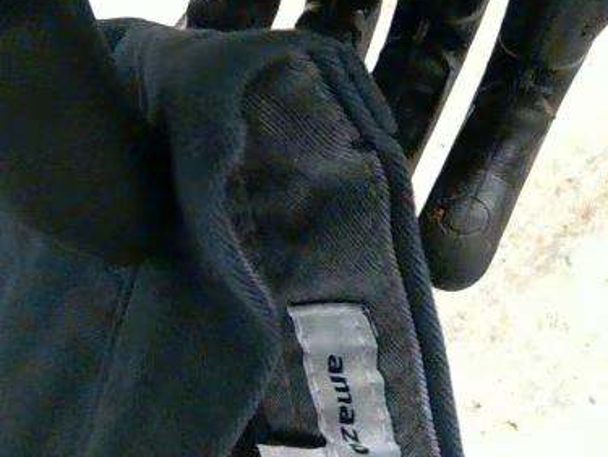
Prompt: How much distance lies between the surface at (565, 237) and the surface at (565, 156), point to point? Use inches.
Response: ~3.3 in

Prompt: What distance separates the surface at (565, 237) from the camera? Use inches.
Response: The camera is 26.2 in from the surface at (565, 237).

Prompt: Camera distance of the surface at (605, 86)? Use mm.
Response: Roughly 672 mm from the viewpoint.

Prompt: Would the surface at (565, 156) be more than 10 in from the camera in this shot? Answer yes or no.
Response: yes

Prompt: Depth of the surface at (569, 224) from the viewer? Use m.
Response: Estimated at 0.664 m.

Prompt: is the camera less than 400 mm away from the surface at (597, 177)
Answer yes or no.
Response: no

